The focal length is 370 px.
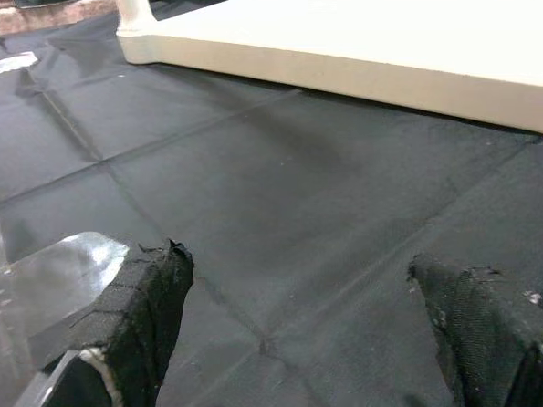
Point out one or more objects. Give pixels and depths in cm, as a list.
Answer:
- tabletop (351, 67): 32.2 cm

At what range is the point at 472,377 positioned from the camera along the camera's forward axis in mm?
78

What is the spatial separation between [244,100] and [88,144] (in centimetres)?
13.9

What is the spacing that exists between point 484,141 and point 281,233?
0.545 ft

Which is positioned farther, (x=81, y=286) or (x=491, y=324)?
(x=81, y=286)

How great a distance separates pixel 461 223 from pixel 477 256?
0.025 meters

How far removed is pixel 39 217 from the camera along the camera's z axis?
22.7 cm

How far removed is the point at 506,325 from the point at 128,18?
0.512 m

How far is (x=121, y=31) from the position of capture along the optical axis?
460mm

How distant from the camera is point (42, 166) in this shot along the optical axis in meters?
0.278

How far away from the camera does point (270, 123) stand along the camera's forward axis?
30.8 centimetres

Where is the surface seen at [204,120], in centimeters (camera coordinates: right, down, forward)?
(-5.7, -7.1, 32.2)

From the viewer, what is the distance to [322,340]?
0.481 feet

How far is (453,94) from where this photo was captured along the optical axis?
0.287 metres

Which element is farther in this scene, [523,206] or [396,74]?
[396,74]

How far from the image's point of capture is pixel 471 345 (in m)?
0.079

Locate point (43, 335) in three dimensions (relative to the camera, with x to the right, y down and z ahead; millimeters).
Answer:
(-96, 56, 160)
